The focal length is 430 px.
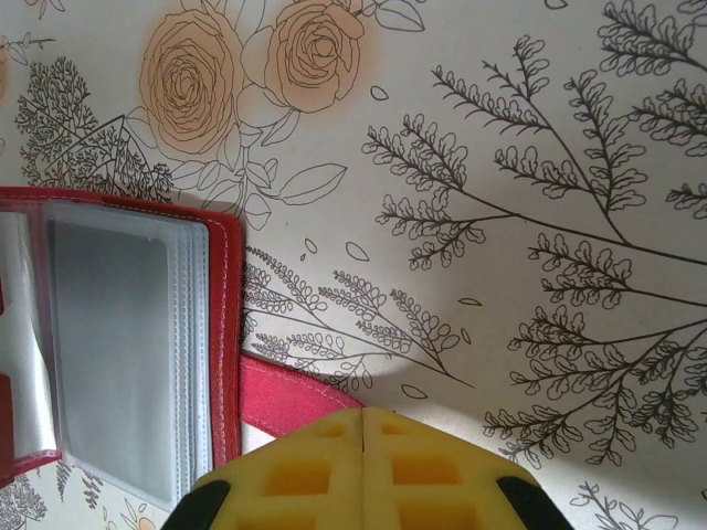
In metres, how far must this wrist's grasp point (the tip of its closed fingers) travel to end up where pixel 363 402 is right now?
0.019

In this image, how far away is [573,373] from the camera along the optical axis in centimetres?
8.8

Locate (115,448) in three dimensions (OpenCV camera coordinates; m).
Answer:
(-0.087, 0.067, 0.154)

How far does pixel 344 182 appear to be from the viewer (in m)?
0.104

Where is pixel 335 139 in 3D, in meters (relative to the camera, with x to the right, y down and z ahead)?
(-0.005, -0.030, 0.103)

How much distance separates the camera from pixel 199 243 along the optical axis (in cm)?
11.8

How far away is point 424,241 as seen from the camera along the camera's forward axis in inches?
3.85

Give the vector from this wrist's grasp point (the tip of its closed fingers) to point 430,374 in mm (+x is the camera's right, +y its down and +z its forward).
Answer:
(16, -9, 9)

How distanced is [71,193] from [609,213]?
0.159m

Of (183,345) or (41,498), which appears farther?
(41,498)

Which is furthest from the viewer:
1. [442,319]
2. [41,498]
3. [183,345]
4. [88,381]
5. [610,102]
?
[41,498]

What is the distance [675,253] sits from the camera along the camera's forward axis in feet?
0.253

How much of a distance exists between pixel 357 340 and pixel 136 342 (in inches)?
3.00

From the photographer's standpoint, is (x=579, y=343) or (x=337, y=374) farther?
(x=337, y=374)

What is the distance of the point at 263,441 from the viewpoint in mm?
129

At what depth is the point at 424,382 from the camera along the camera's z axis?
0.340 feet

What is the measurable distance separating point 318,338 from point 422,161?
53mm

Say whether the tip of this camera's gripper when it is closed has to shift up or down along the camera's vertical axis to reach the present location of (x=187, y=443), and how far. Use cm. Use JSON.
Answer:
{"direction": "down", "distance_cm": 2.0}

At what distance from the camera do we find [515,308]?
9.1 cm

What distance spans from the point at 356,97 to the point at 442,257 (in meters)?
0.042

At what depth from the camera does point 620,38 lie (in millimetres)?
75

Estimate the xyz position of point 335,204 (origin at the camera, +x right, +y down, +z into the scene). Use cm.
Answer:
(-0.5, -1.5, 10.6)

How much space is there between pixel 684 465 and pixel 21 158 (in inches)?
8.76

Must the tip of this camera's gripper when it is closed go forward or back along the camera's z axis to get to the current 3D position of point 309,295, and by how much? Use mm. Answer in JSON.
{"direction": "forward", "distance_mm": 21}

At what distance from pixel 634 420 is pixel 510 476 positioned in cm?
3.9

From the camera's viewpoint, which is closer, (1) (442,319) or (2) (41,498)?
(1) (442,319)

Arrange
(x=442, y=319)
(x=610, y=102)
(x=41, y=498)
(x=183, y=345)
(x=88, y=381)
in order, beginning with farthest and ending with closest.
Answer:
1. (x=41, y=498)
2. (x=88, y=381)
3. (x=183, y=345)
4. (x=442, y=319)
5. (x=610, y=102)
